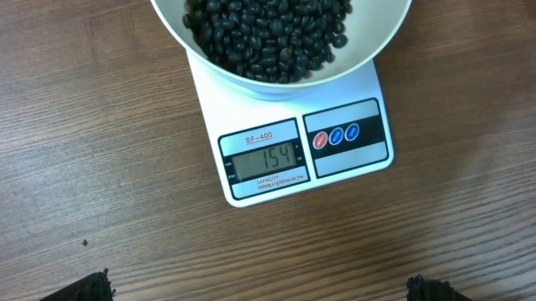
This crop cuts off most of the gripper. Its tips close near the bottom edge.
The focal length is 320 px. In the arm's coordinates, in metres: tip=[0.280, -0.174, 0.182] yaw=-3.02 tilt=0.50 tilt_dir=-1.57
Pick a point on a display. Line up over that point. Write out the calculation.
Display: at (258, 163)
Going straight down, the gripper lands at: (253, 225)
Error right in the image ~ 0.004 m
Error up in the image ~ 0.054 m
Image right, in the arm's axes = (cos(yaw), sin(yaw)) = (cos(-3.02), sin(-3.02)) = (-0.993, -0.121)
Image up, in the arm's axes = (-sin(yaw), cos(yaw)) = (0.121, -0.993)
Move = error right * image right + error up * image up = 0.004 * (-0.993, -0.121) + 0.054 * (0.121, -0.993) = (0.003, -0.054) m
New position = tip + move = (0.280, -0.174) + (0.003, -0.054) = (0.283, -0.228) m
Distance to move = sqrt(0.003**2 + (-0.054)**2) = 0.054 m
Lined up already (within 0.02 m)? 0.054 >= 0.02, so no
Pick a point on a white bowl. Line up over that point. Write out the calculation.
White bowl: at (374, 19)
Going straight down, the gripper lands at: (253, 225)
Error right in the image ~ 0.081 m
Error up in the image ~ 0.149 m
Image right, in the arm's axes = (cos(yaw), sin(yaw)) = (cos(-3.02), sin(-3.02)) = (-0.993, -0.121)
Image up, in the arm's axes = (-sin(yaw), cos(yaw)) = (0.121, -0.993)
Move = error right * image right + error up * image up = 0.081 * (-0.993, -0.121) + 0.149 * (0.121, -0.993) = (-0.062, -0.158) m
New position = tip + move = (0.280, -0.174) + (-0.062, -0.158) = (0.218, -0.332) m
Distance to move = sqrt((-0.062)**2 + (-0.158)**2) = 0.170 m
Lined up already (within 0.02 m)? 0.170 >= 0.02, so no
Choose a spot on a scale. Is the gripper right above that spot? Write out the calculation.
Scale: at (293, 144)
Going straight down, the gripper lands at: (253, 225)
Error right in the image ~ 0.033 m
Error up in the image ~ 0.071 m
Image right, in the arm's axes = (cos(yaw), sin(yaw)) = (cos(-3.02), sin(-3.02)) = (-0.993, -0.121)
Image up, in the arm's axes = (-sin(yaw), cos(yaw)) = (0.121, -0.993)
Move = error right * image right + error up * image up = 0.033 * (-0.993, -0.121) + 0.071 * (0.121, -0.993) = (-0.024, -0.074) m
New position = tip + move = (0.280, -0.174) + (-0.024, -0.074) = (0.256, -0.248) m
Distance to move = sqrt((-0.024)**2 + (-0.074)**2) = 0.078 m
Lined up (within 0.02 m)? 0.078 >= 0.02, so no
